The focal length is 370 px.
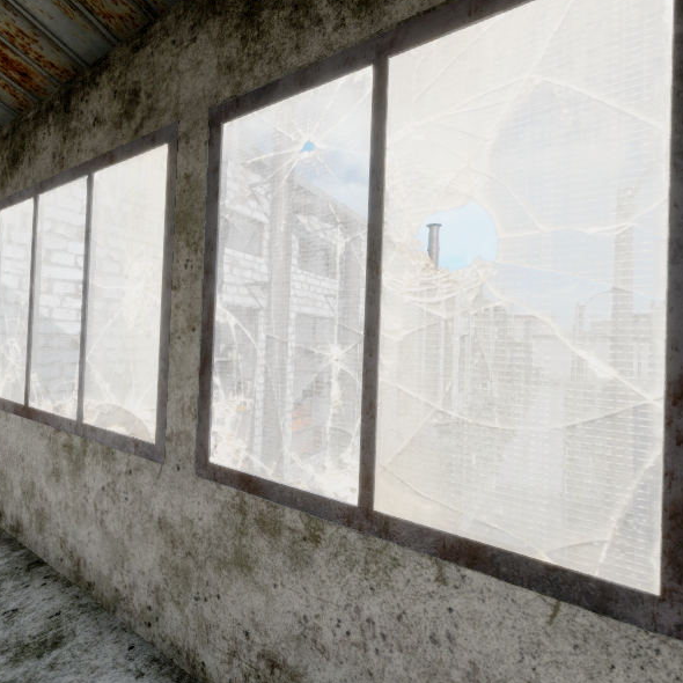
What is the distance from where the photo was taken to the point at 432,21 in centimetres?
105

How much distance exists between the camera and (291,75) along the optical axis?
1.31 metres

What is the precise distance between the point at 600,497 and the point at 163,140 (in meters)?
19.3

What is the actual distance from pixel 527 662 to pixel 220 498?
108 cm

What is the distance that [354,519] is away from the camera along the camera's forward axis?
116 cm

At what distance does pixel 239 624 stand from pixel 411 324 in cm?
2089

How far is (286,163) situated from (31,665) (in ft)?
33.8

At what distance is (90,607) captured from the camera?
1.87 meters

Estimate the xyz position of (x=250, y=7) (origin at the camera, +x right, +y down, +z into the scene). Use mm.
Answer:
(-355, -1302, 1415)

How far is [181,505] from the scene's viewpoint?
1577 millimetres

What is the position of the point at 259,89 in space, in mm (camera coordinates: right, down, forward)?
(-312, -961, 1391)

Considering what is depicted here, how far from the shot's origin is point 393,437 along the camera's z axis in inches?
780

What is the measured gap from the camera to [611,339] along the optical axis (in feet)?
22.3

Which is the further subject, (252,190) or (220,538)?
(252,190)

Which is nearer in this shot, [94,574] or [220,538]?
[220,538]

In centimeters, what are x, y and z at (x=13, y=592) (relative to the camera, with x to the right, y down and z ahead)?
(-173, 132, 196)

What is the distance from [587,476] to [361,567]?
21.2m

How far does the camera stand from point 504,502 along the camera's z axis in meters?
14.5

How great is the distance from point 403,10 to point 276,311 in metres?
8.96

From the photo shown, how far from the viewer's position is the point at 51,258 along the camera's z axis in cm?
641

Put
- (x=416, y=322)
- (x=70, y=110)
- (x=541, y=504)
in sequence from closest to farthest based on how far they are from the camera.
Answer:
1. (x=70, y=110)
2. (x=541, y=504)
3. (x=416, y=322)

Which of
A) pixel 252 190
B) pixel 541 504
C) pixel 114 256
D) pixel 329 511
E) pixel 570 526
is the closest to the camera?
pixel 329 511

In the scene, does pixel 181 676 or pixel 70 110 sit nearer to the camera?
pixel 181 676
